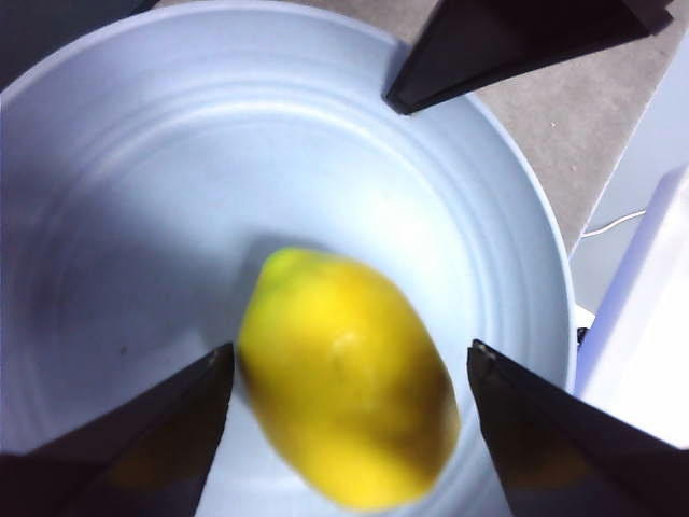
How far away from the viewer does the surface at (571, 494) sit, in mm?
The surface at (571, 494) sits about 85mm away.

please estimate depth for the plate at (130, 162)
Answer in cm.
Around 19.5cm.

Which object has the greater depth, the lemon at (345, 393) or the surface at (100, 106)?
The surface at (100, 106) is farther.

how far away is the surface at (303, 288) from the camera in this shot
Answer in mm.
Close to 137mm.

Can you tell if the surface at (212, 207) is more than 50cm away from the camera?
No.

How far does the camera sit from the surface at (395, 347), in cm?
The surface at (395, 347) sits about 13.0cm away.

